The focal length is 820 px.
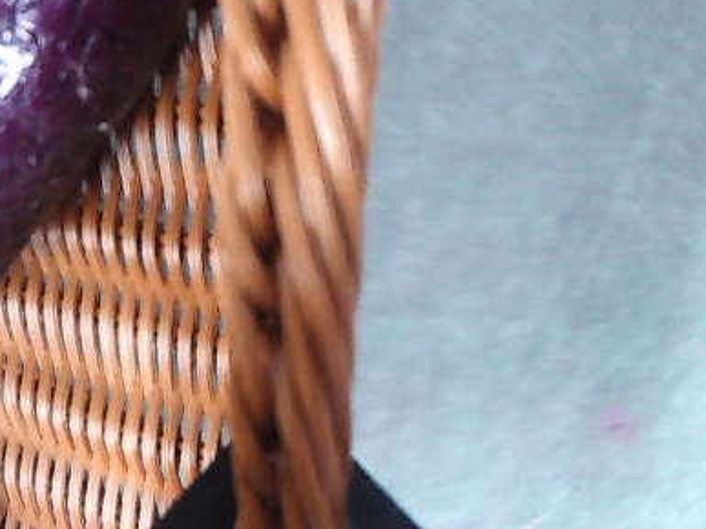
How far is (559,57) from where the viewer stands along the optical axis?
0.234m

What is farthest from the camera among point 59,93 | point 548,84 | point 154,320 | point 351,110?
point 548,84

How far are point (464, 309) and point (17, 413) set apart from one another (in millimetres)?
131

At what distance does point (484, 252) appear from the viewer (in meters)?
0.247

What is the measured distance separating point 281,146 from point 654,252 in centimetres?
17.5

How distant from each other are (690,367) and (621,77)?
83mm

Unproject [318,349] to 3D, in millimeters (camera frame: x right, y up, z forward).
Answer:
(-4, -9, 89)

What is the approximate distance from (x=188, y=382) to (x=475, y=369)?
0.381 feet

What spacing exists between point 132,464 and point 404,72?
137 mm

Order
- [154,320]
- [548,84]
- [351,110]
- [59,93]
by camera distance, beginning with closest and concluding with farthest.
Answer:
1. [351,110]
2. [59,93]
3. [154,320]
4. [548,84]

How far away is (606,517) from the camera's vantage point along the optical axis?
0.827 feet

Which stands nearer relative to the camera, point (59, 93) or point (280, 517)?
point (280, 517)

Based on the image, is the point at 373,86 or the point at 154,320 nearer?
the point at 373,86

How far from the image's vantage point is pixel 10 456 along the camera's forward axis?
0.607 ft

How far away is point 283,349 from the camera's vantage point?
3.56 inches

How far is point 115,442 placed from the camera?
0.562 feet

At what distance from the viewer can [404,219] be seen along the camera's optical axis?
0.250 meters

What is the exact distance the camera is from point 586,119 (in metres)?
0.235

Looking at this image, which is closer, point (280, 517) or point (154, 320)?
point (280, 517)

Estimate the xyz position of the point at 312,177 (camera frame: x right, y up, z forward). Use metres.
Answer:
(-0.004, 0.009, 0.085)

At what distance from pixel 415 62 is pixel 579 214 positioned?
6.4 centimetres

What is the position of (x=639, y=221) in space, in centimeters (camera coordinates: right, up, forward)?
(7.9, 1.2, 23.6)

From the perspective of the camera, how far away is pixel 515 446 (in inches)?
10.04
